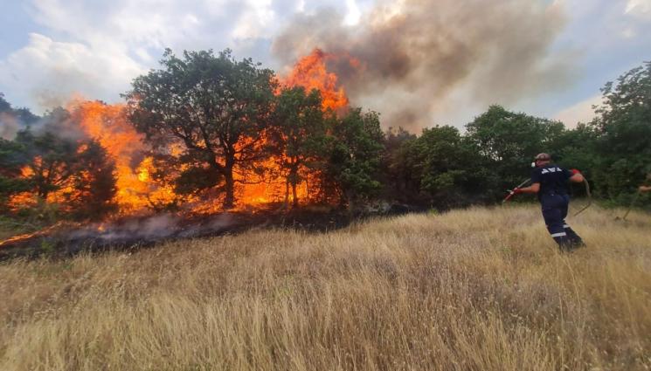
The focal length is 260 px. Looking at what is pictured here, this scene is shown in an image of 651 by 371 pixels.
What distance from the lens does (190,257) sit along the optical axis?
273 inches

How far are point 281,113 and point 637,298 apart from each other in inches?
653

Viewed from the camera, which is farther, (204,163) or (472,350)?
(204,163)

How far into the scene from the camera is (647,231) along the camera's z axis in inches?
281

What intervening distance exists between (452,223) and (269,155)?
1221 cm

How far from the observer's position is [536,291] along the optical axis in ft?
10.4

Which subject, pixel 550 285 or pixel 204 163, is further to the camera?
pixel 204 163

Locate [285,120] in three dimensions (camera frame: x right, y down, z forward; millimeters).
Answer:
(-2706, -4412, 17203)

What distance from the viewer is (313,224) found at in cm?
1633

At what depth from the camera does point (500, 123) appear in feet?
63.3

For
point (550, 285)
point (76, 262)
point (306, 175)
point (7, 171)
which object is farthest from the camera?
point (306, 175)

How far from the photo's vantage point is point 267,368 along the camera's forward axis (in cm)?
210

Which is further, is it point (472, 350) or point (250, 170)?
point (250, 170)

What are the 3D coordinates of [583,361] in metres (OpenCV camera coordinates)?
(2.06, 1.41, 2.04)

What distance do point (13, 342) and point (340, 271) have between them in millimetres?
4065

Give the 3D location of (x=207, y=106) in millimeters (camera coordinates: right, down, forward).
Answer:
(-7300, -4921, 15812)

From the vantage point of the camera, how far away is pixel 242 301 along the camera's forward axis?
3340 mm

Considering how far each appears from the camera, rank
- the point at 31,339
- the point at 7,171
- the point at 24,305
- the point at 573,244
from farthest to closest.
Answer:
the point at 7,171 > the point at 573,244 > the point at 24,305 > the point at 31,339

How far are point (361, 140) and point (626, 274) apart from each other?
17.1 m

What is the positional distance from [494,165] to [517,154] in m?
1.72

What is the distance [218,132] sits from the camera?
16375mm

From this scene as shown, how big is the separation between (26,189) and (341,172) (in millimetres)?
15832

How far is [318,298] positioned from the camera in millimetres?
3266
